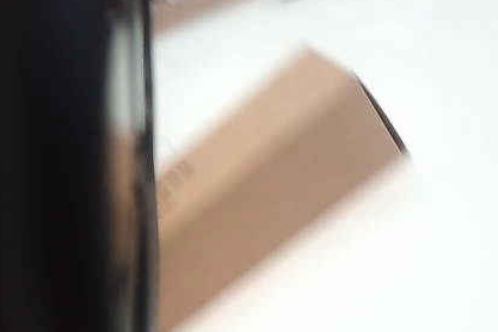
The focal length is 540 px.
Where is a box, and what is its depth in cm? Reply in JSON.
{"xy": [312, 135], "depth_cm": 30.2}
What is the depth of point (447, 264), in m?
0.259
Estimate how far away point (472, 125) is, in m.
0.305
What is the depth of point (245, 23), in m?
0.622
